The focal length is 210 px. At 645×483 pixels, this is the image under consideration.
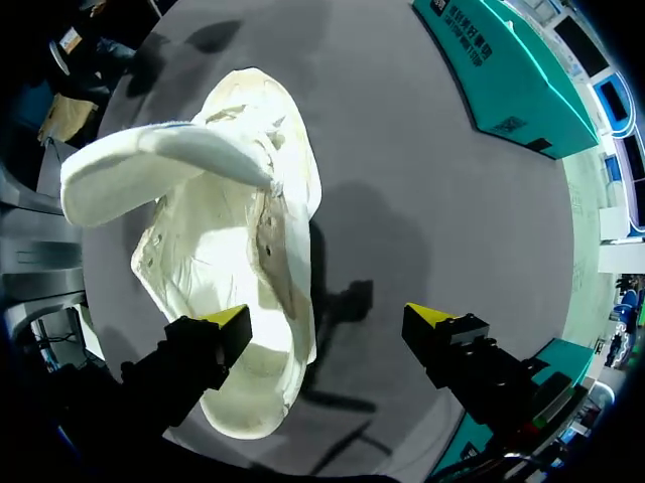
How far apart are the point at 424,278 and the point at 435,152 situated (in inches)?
5.51

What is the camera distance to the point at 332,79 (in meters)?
0.206

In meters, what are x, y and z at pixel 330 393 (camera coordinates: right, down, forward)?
(0.003, 0.179, 0.185)

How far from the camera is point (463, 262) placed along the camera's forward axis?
0.203m

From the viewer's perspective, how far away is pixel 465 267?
0.203 meters

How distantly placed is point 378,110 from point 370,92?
28mm

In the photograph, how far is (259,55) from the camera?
202 millimetres

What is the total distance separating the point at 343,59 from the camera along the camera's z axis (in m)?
0.209

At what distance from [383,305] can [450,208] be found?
0.416 ft

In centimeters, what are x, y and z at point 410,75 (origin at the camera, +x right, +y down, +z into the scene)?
(11.2, -20.8, 21.5)

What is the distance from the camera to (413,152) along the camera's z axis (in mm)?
207

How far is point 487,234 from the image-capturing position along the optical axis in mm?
207

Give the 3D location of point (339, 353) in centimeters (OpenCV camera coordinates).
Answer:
(1.2, 12.3, 18.9)

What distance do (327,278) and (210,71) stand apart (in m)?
0.304

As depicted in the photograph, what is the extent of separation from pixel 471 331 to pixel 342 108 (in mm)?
227

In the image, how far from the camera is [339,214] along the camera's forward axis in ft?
0.646

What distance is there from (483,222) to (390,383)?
218 mm

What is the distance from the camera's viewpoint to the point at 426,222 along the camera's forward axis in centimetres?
20.3
